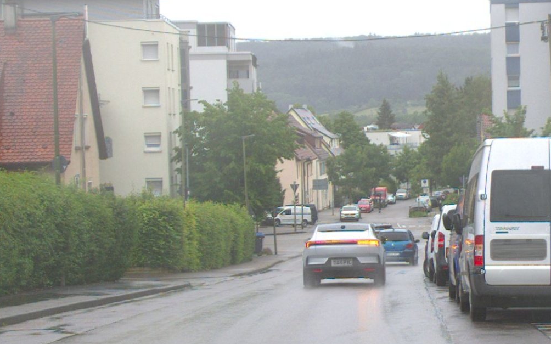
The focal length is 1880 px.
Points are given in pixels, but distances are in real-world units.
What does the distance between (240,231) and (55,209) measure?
3714cm

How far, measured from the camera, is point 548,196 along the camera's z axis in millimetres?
23020

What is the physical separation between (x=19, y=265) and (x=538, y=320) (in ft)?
43.9

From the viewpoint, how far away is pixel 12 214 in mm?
34550

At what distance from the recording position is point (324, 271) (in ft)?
146

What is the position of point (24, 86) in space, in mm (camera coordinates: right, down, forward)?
(-9127, -3072, 69032)

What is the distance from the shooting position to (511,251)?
22763 mm

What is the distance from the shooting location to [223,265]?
71357 mm

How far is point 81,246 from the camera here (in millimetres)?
41614

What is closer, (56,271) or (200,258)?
(56,271)

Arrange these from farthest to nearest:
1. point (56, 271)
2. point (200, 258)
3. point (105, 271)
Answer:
point (200, 258) → point (105, 271) → point (56, 271)

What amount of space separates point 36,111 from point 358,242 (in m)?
26.5

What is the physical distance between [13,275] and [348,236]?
38.3ft

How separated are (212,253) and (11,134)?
8.33m

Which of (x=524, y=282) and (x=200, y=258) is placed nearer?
(x=524, y=282)

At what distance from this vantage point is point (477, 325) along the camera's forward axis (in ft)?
74.3

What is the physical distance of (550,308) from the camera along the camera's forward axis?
23.7 m

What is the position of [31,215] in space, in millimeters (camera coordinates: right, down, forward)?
(-4639, 833, 36021)

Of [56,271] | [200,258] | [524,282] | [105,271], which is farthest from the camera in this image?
[200,258]

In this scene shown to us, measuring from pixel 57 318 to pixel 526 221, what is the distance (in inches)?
371

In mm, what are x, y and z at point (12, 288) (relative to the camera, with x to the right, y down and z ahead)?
(-4850, 2135, 34933)

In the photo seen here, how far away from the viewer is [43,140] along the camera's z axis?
67382 millimetres
